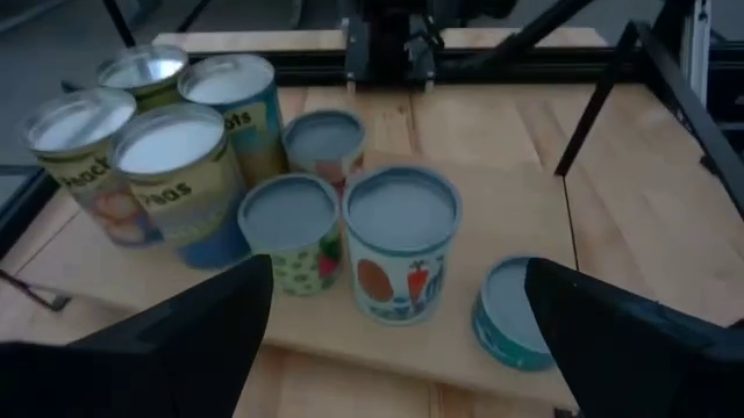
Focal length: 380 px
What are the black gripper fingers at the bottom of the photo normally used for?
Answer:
They are used to grasp and hold objects.
Verify: width of the cans at (398, 280) > 80 millimetres? Return a boolean.
Answer:
false
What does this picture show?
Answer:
A gripper's black fingers reach toward a group of toy-like food cans and round containers on a wooden surface, with black frame bars behind them.
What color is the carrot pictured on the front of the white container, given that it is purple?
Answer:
It's orange-red, not purple.
Before I go further, how long is the cans at (398, 280)? Tell me briefly.
Answer:
I'd put the cans at (398, 280) at 100 millimetres.
